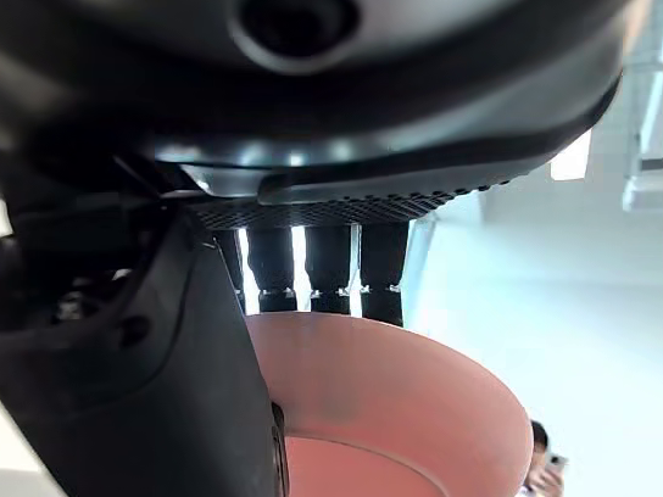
Looking through the camera, point [244, 0] is about 4.6 cm away.
Seen from the camera, point [453, 377] lies at a depth of 11.9 cm.
Point [514, 492] has a depth from the camera of 13.1 cm.
Seen from the camera, point [318, 319] lies at a depth of 11.1 cm.
Point [528, 161] has a depth from the camera of 6.4 cm.
Between point [514, 492] and point [456, 20], the distance is 15.0 cm.
The range from the camera to point [196, 178] is 6.2 cm.
From the viewpoint of this photo, point [456, 20] is 4.9 cm away.
